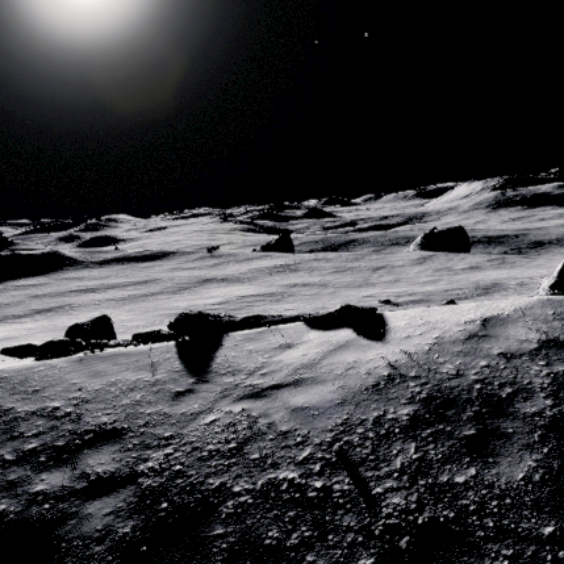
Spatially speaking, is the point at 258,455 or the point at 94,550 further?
the point at 258,455

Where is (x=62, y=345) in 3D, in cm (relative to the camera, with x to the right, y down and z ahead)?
(-588, 172, 1101)

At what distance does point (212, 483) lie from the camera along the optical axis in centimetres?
418

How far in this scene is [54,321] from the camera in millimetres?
52915

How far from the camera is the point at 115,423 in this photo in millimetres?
5622

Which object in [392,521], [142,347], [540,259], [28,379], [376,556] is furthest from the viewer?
[540,259]

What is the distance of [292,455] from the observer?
4383 mm

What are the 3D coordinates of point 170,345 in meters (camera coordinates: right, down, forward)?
(-2.24, 1.28, 8.29)

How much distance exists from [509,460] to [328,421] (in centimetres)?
185

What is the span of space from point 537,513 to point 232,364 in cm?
489

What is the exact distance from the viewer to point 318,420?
489 centimetres

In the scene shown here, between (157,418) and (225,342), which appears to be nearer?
(157,418)

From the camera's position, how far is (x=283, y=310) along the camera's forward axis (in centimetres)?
4740

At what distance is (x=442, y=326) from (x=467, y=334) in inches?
22.2

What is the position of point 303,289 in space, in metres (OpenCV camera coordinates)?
(3.06, 1.35, 62.01)

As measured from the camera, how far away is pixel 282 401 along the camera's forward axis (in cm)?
547

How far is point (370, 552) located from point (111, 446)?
136 inches

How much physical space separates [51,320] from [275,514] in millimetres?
59078

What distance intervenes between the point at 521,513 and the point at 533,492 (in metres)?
0.28

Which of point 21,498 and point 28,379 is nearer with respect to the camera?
point 21,498

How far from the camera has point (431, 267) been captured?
74260 mm

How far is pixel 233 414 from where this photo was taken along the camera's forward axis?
5.44m

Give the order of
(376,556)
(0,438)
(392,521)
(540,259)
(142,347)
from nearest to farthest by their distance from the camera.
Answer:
(376,556) → (392,521) → (0,438) → (142,347) → (540,259)
